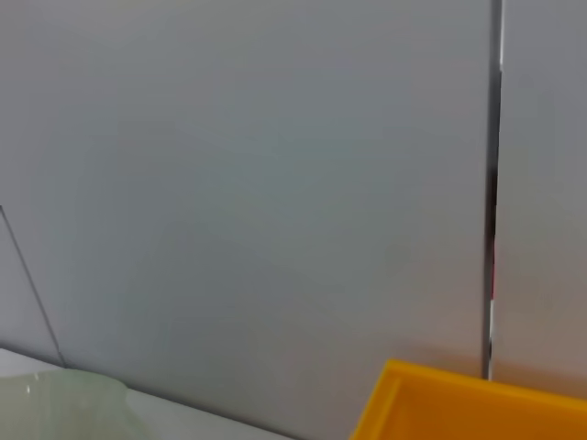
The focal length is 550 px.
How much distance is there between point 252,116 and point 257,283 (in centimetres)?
11.9

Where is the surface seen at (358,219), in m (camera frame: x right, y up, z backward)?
(0.033, 0.001, -0.311)

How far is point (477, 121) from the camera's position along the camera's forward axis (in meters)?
0.257

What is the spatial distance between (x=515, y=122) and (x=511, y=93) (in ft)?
0.043

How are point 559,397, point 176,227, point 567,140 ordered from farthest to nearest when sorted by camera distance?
point 176,227 → point 559,397 → point 567,140

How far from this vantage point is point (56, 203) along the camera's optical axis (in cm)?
43.3

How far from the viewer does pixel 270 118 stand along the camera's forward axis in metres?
0.305

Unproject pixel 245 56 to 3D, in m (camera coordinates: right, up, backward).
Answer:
(-0.029, 0.087, -0.294)

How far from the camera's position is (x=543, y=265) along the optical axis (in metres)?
0.277

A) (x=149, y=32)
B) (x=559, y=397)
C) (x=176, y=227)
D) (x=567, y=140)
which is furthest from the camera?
(x=176, y=227)

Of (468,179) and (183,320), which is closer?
(468,179)

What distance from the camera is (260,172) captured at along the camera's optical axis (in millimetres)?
326

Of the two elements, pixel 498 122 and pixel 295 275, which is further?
pixel 295 275

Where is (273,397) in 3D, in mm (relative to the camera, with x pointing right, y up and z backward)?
(-20, -134, -424)

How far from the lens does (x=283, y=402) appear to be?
42.2 cm

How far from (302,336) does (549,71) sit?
22.6 centimetres

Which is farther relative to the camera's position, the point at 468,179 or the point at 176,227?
the point at 176,227

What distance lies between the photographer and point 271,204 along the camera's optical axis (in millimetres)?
335

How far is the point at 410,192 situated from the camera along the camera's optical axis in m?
0.289

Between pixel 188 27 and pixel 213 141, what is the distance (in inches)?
2.54

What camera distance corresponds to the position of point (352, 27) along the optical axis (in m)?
0.261

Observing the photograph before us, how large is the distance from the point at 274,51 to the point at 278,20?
1.6cm

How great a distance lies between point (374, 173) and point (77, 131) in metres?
0.214
